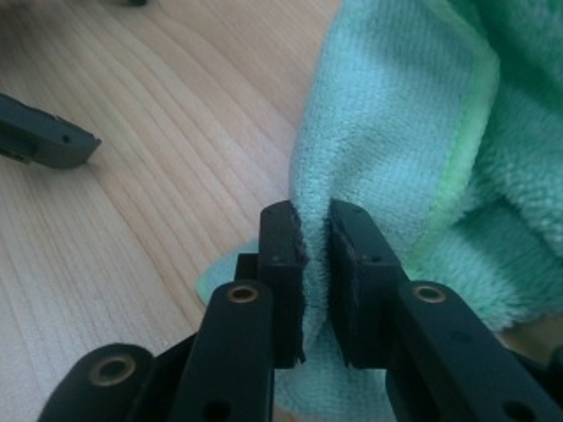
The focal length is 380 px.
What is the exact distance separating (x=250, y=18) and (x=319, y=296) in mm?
148

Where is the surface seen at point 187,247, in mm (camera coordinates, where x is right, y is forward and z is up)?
(-34, 137, -13)

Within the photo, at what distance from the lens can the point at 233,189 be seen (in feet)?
0.48

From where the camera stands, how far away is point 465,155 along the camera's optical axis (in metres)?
0.10

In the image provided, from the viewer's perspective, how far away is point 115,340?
125 millimetres

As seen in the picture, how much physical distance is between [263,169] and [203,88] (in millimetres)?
50

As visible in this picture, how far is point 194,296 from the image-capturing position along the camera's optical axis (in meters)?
0.13

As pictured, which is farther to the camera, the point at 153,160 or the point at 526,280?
the point at 153,160

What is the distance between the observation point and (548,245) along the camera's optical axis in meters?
0.10

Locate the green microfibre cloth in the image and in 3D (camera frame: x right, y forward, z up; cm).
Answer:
(468,150), at (5.1, 10.5, 1.7)

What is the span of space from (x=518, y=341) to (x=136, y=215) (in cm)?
12.8

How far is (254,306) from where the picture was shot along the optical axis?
6.7 centimetres

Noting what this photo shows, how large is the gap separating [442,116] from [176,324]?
0.10 metres

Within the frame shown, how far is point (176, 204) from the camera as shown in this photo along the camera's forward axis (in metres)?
0.14

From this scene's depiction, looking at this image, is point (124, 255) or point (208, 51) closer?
point (124, 255)

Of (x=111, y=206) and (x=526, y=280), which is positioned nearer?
(x=526, y=280)

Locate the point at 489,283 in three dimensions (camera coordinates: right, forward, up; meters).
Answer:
(0.056, 0.102, -0.020)

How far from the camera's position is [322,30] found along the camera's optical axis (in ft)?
0.58
